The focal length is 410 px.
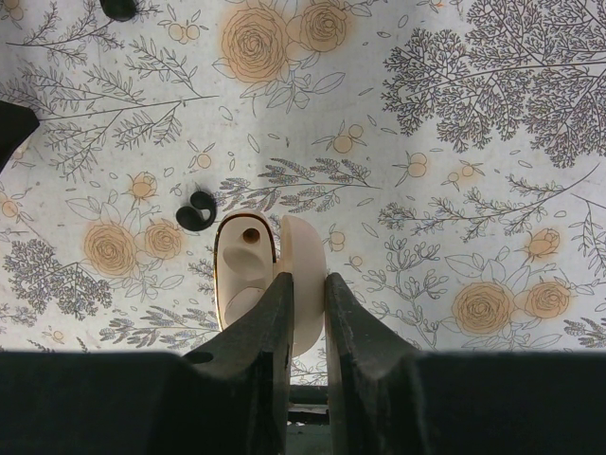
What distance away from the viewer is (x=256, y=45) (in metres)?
0.242

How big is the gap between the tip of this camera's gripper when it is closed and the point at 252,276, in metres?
0.022

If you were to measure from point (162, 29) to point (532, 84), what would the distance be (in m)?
0.218

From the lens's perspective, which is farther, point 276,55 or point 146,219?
point 146,219

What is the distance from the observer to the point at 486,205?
0.250 meters

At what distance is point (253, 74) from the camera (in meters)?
0.246

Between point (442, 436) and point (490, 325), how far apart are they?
27.3cm

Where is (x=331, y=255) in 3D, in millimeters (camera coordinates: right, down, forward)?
(19, 19, 272)

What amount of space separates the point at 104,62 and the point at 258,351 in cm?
24.6

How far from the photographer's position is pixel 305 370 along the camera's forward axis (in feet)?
0.984

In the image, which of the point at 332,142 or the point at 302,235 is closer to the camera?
the point at 302,235

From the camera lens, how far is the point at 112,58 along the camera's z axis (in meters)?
0.255

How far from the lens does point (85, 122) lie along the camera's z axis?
0.268m

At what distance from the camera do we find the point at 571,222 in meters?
0.245

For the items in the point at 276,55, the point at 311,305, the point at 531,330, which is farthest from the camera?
the point at 531,330

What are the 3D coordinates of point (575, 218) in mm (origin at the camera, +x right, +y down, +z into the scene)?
(166, -5, 244)

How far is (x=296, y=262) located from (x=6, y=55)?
254 mm

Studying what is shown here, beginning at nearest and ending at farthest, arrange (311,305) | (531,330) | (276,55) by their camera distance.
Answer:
(311,305)
(276,55)
(531,330)

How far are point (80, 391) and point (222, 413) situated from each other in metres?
0.020

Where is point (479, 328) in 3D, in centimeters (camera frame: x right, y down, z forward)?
(12.0, 6.8, 27.3)

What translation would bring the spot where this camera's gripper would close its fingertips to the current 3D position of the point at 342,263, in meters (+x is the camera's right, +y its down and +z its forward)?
(0.024, 0.004, 0.124)

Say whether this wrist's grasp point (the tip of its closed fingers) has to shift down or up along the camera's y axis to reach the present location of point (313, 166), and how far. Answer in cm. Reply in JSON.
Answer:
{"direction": "up", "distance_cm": 5.8}

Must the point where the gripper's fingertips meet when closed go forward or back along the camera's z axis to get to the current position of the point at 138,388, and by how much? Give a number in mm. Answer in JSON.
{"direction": "back", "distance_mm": 117}

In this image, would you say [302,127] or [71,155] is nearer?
[302,127]

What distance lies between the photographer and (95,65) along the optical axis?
0.844 feet

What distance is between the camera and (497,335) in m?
0.272

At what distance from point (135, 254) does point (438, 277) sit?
8.24 inches
